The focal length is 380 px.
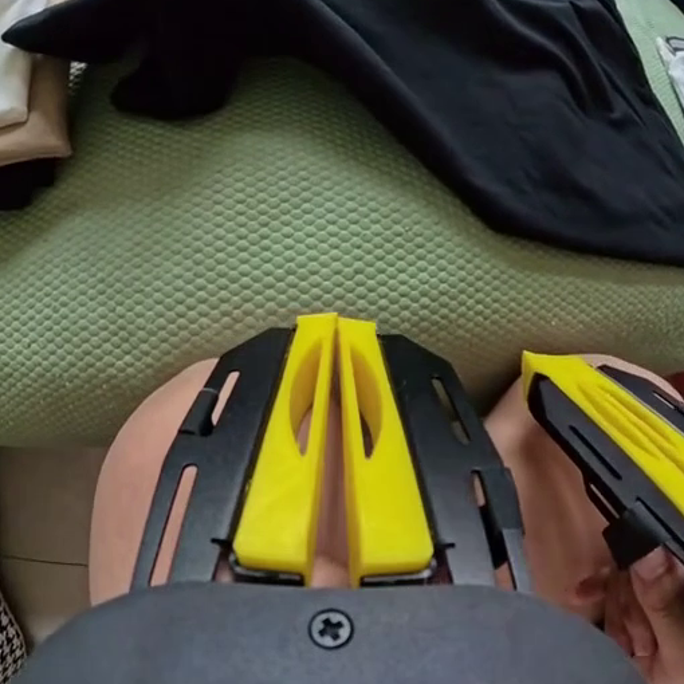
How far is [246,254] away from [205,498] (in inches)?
5.86

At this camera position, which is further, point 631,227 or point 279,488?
point 631,227

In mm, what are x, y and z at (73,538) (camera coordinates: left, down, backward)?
(472, 344, -503)

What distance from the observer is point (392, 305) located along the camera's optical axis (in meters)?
0.203

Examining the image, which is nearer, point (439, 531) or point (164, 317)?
point (439, 531)

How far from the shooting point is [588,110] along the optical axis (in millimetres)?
230

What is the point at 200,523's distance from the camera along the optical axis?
65 millimetres

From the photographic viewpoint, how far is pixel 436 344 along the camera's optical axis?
21.2 cm

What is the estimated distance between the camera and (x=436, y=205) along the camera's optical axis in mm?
207

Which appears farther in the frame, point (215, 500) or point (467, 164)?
point (467, 164)

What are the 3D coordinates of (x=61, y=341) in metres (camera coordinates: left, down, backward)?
(0.162, -0.001, -0.181)

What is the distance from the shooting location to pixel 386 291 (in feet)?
0.663

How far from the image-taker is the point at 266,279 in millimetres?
194

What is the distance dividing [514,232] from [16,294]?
1.002ft

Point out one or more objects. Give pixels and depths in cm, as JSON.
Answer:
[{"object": "green bed", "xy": [225, 227], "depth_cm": 19.3}, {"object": "black short-sleeve shirt", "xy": [480, 79], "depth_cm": 20.8}]

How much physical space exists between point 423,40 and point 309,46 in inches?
3.16

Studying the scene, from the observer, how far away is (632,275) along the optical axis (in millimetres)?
232

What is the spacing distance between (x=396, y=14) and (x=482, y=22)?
63mm
